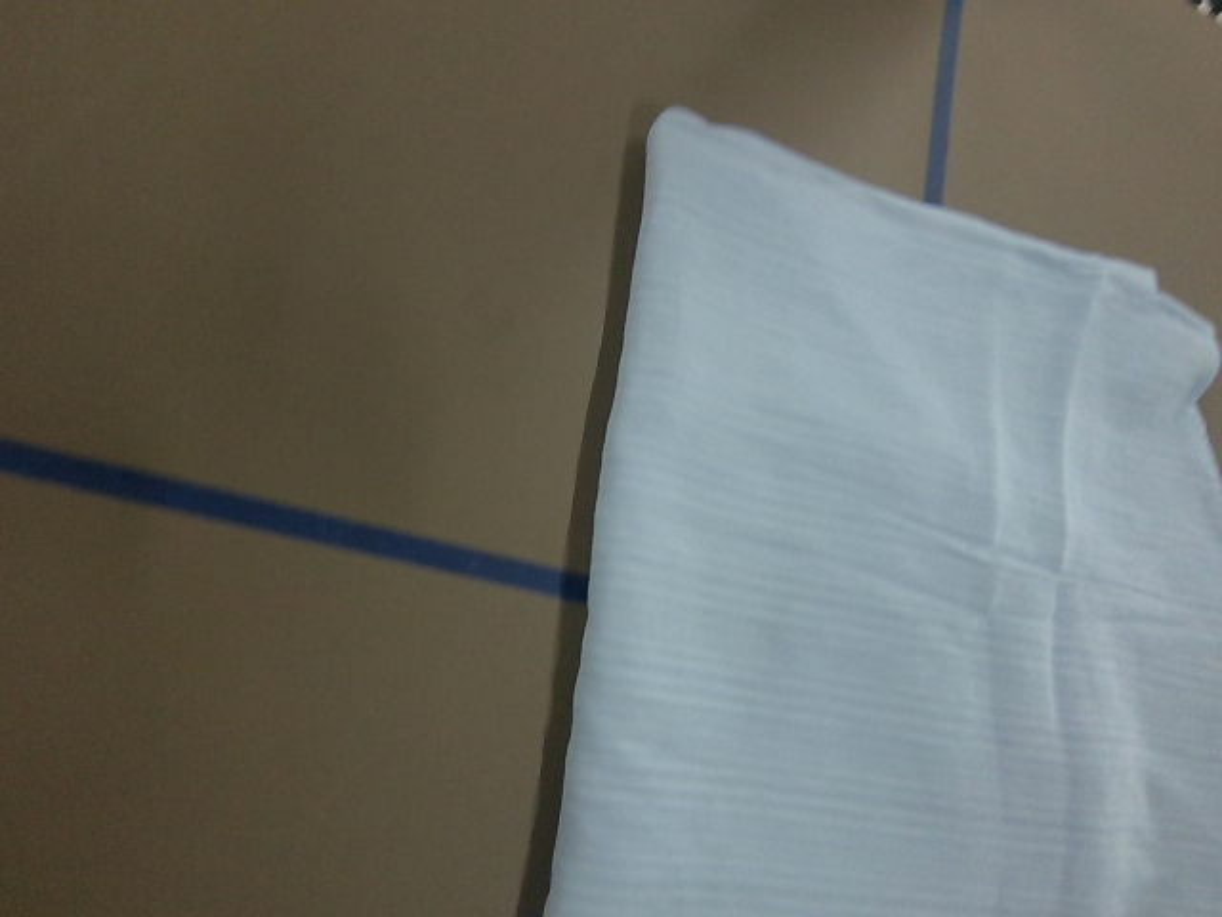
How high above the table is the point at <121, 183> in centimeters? 0.0
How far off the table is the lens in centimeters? 29.1
